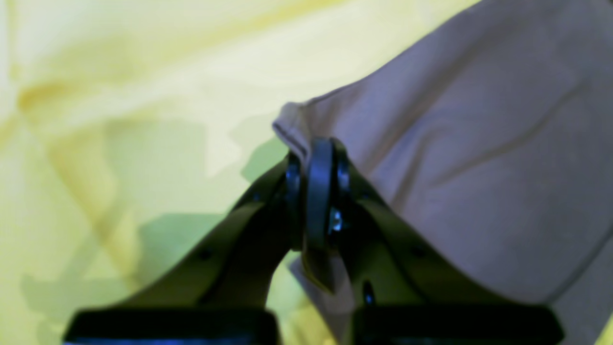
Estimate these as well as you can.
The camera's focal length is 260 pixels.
In camera coordinates, the spot at [456, 65] has a depth of 19.7 cm.
The range from the camera to the spot at [205, 114] is 15.0 cm.
The segment joining the spot at [215, 218] and the spot at [306, 222] has a length of 6.8 cm.
